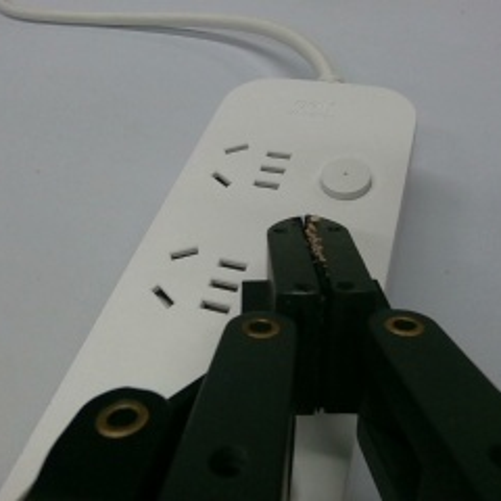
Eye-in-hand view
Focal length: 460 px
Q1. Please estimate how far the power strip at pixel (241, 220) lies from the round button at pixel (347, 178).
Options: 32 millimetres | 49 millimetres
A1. 32 millimetres

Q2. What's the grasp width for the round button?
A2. 14 millimetres

